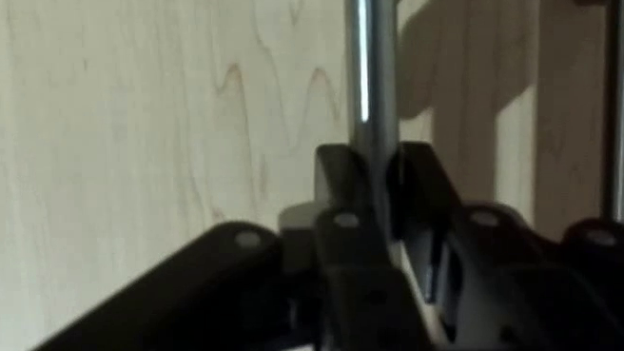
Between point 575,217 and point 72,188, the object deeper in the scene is point 575,217.
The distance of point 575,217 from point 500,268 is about 19.6cm.
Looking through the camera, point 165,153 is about 25.3cm away.
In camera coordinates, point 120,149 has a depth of 25.0cm.
